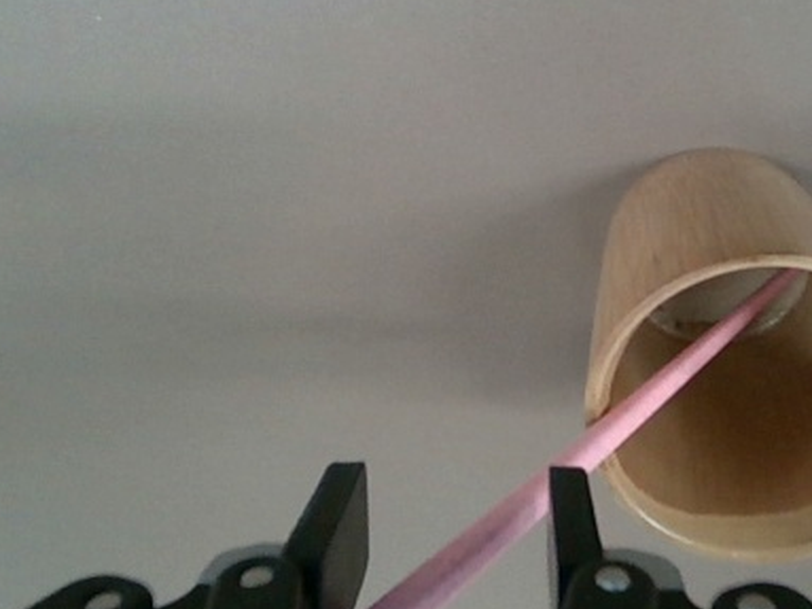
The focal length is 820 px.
**whats the distance gripper tips -> the tan cup seen at column 808, row 429
Report lengths in centimetres. Reply in plain English.**
My estimate: 12 centimeters.

**Fingertips to the pink chopstick seen at column 420, row 595, what's the distance, in centimetres? Reply in plain English.**
2 centimeters in a straight line.

